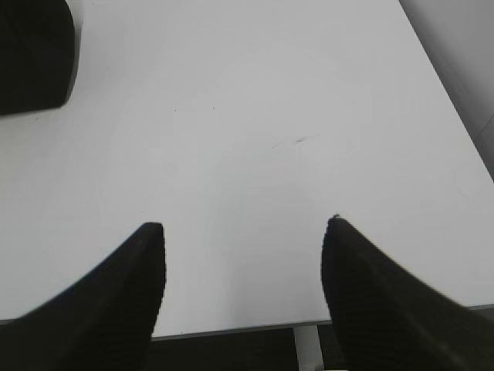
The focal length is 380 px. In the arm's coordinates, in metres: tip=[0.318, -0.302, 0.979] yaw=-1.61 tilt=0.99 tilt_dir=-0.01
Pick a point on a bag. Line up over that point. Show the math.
Bag: at (35, 54)
Going straight down, the gripper lands at: (251, 332)
Gap right in the picture ≈ -0.176 m
Gap up in the picture ≈ 0.215 m
Picture right, in the arm's axes = (cos(yaw), sin(yaw)) = (cos(-1.61), sin(-1.61)) = (-0.039, -0.999)
Picture up, in the arm's axes = (-sin(yaw), cos(yaw)) = (0.999, -0.039)
Move = gap right * picture right + gap up * picture up = -0.176 * (-0.039, -0.999) + 0.215 * (0.999, -0.039) = (0.222, 0.167) m
New position = tip + move = (0.318, -0.302) + (0.222, 0.167) = (0.540, -0.135) m
Length of the move = sqrt(0.222^2 + 0.167^2) = 0.278 m
Lined up before the move (within 0.02 m)? 0.278 >= 0.02, so no
